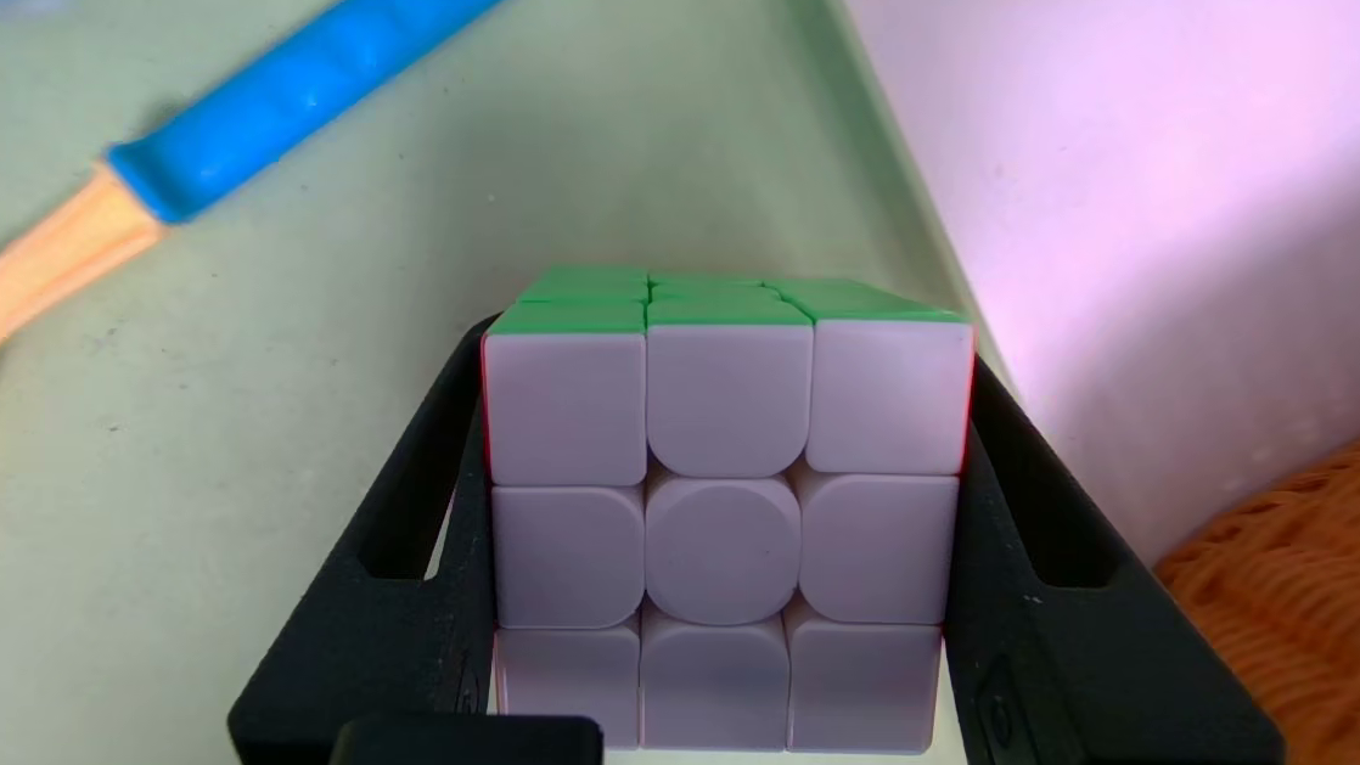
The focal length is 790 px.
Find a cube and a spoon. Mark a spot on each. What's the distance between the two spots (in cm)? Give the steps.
Cube: at (721, 500), depth ~ 10.1 cm
Spoon: at (217, 135), depth ~ 13.0 cm
Gap in the image plane ~ 9.8 cm
Depth gap = 13.0 - 10.1 = 2.9 cm
Distance = sqrt(gap in the image plane**2 + depth gap**2) = sqrt(9.8**2 + 2.9**2) = 10.2 cm
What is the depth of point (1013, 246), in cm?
17.1
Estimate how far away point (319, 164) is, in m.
0.14
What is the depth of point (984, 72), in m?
0.16
